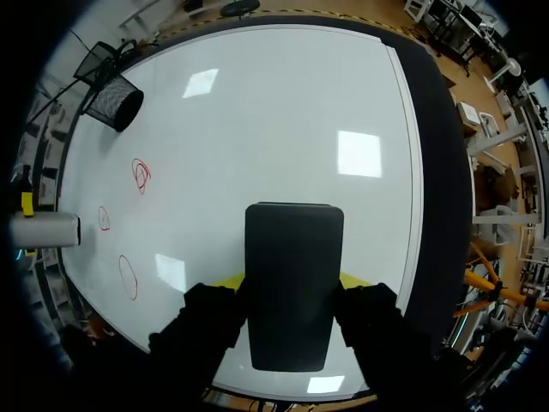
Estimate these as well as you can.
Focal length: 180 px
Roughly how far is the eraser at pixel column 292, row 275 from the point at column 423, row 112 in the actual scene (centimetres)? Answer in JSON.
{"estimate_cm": 25.5}
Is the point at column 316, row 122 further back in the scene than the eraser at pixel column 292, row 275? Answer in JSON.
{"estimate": true}
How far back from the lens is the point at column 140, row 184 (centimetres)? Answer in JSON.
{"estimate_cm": 17.9}
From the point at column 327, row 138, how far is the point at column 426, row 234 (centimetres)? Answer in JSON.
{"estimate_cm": 15.6}
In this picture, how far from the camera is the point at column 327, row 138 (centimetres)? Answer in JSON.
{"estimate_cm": 16.9}
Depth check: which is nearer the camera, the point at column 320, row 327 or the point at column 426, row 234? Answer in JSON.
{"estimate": "point at column 320, row 327"}
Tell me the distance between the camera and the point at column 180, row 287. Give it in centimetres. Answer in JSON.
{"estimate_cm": 16.9}
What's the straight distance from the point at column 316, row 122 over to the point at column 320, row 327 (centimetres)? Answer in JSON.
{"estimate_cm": 17.8}
